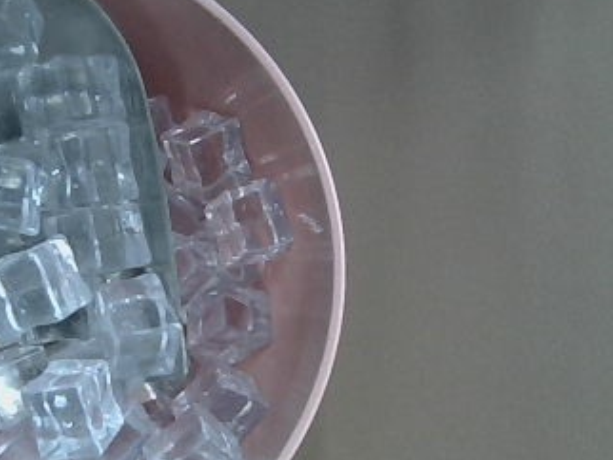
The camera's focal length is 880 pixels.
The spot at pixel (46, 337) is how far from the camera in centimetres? Looks like 26.0 cm.
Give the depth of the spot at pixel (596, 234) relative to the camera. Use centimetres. Its depth is about 36.1 cm.
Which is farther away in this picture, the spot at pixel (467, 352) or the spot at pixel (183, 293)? The spot at pixel (467, 352) sits farther back.
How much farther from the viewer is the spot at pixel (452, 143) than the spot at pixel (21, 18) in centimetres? By about 10.2 cm.
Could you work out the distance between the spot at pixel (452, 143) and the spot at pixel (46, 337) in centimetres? The distance is about 18.1 cm.
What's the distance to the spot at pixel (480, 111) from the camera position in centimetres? It's 36.1 cm away.
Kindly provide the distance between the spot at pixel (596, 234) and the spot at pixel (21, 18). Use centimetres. It comes to 23.2 cm.
